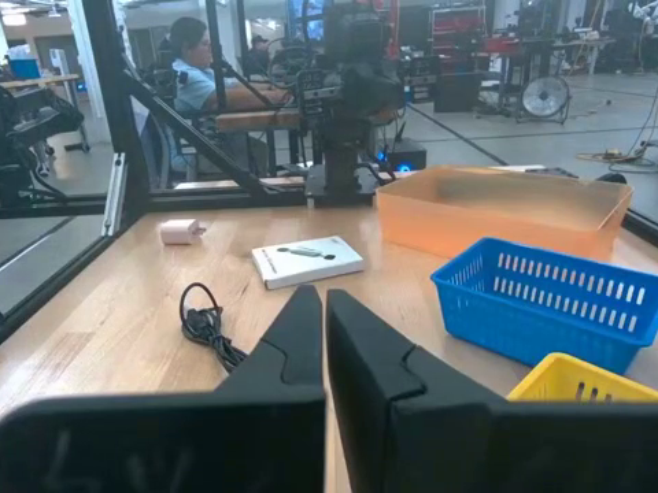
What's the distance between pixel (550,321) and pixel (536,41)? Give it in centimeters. 468.0 cm.
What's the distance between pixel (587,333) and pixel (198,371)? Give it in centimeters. 29.2 cm.
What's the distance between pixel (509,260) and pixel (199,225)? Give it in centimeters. 41.4 cm.
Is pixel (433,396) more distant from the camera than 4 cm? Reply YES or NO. YES.
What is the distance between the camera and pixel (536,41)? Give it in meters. 4.233 m.
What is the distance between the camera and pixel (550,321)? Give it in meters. 0.331 m.
